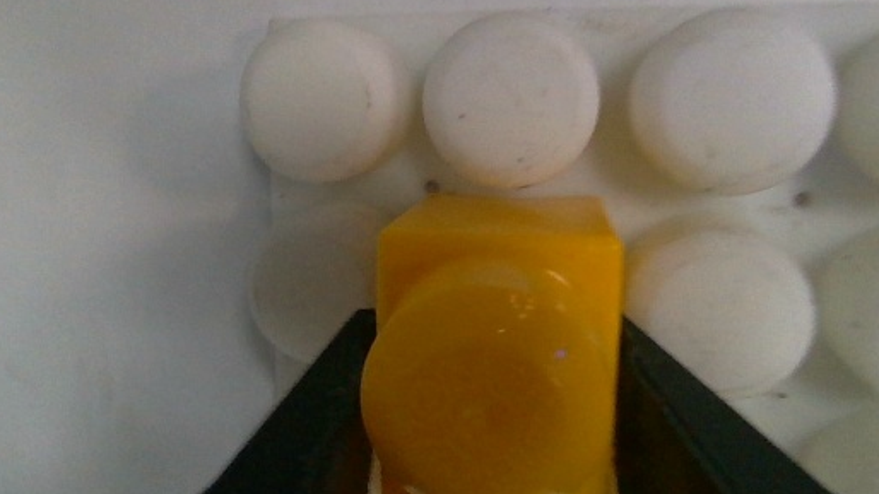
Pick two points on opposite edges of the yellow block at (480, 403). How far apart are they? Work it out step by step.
Actual size ≈ 2.8 cm
Edges: (361, 401), (614, 407)
Apparent size = √((614 − 361)² + (407 − 401)²) = 253 px
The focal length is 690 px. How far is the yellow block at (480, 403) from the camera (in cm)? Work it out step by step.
Depth = focal length × actual size / apparent size = 690 × 2.8 / 253 = 7.6 cm
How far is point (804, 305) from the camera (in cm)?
9.4
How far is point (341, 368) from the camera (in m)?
0.08
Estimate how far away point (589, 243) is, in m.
0.08
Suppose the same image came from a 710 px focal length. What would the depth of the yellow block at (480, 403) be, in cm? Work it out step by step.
Depth = focal length × actual size / apparent size = 710 × 2.8 / 253 = 7.9 cm
